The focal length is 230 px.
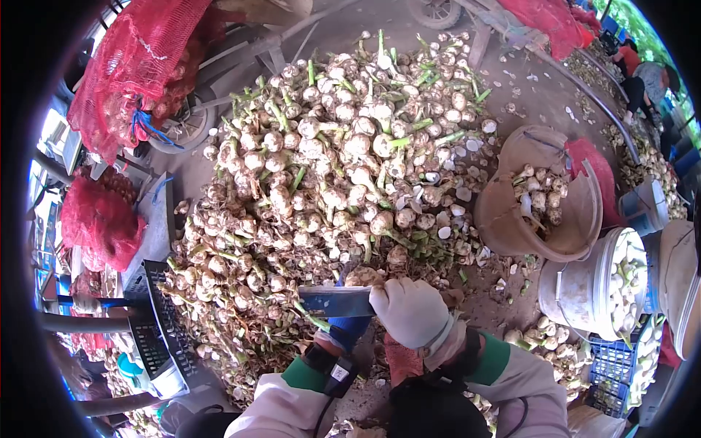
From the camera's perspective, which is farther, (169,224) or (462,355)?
(169,224)

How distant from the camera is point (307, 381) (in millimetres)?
264

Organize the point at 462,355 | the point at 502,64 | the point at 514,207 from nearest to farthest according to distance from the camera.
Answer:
the point at 462,355, the point at 514,207, the point at 502,64

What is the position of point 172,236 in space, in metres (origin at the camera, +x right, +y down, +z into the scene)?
(-0.728, 0.038, 0.580)

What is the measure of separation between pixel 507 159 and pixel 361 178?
35.1 centimetres

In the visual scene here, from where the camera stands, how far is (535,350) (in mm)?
482

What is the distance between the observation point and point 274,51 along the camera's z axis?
1.618ft

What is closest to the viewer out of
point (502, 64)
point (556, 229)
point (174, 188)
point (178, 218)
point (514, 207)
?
point (514, 207)

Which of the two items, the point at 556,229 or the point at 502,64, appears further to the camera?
the point at 502,64

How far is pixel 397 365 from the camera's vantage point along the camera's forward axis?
1.572 ft

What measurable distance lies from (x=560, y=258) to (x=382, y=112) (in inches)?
19.93

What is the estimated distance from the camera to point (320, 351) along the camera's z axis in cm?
29.6

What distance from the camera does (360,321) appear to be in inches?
12.86

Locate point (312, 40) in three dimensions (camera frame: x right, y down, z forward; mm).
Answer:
(-333, -1052, 919)

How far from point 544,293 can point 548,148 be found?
413 mm

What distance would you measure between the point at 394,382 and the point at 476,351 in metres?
0.313

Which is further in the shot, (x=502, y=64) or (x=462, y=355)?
(x=502, y=64)

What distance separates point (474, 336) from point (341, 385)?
0.665 feet

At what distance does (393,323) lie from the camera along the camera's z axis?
267 mm

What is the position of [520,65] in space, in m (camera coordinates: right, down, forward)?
(0.826, -0.885, 0.789)

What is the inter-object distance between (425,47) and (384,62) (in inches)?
12.17

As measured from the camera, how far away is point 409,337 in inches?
10.47

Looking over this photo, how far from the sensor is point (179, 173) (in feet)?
2.376
